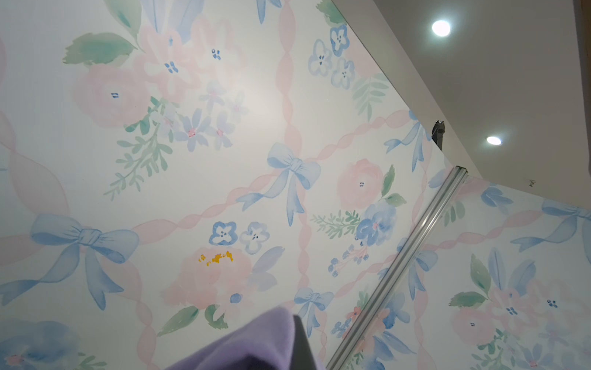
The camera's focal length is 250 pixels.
| pixel column 82, row 152 camera depth (centimetres) | 35.7 |
| pixel column 18, row 290 depth (from camera) (centimetres) | 36.4 |
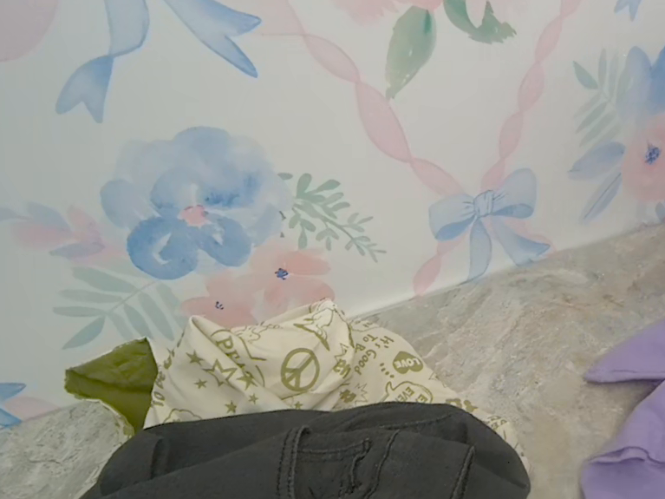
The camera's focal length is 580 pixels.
| pixel column 145, row 65 camera depth (centimetres) | 57.3 |
| pixel column 440, row 252 depth (from camera) (centimetres) | 69.4 |
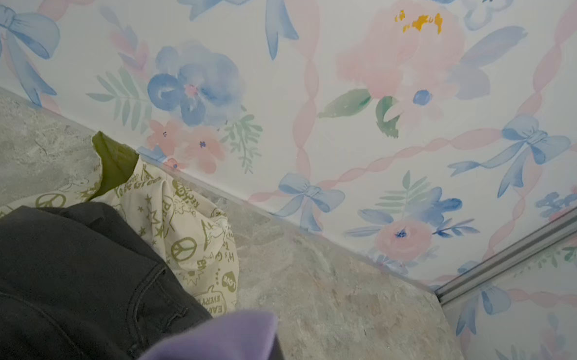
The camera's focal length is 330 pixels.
| pixel column 357, row 122 camera depth (centimetres) | 58.1 |
| pixel column 330, row 163 depth (from camera) (centimetres) | 63.4 |
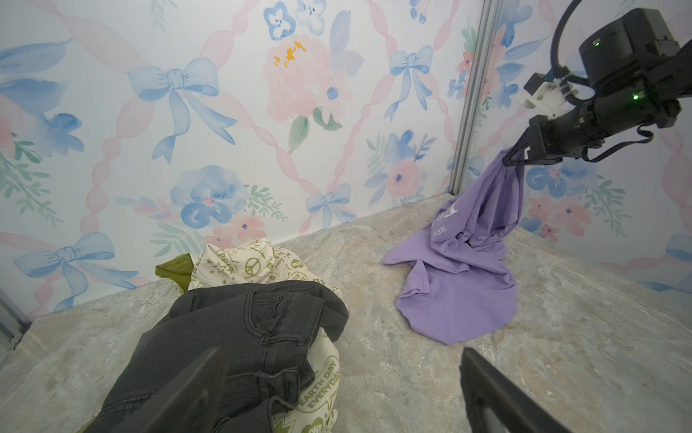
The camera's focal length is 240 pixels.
| pixel column 168, row 227 camera depth (centimetres) | 53.9 |
| pixel column 350, row 77 depth (from camera) (centimetres) | 59.4 |
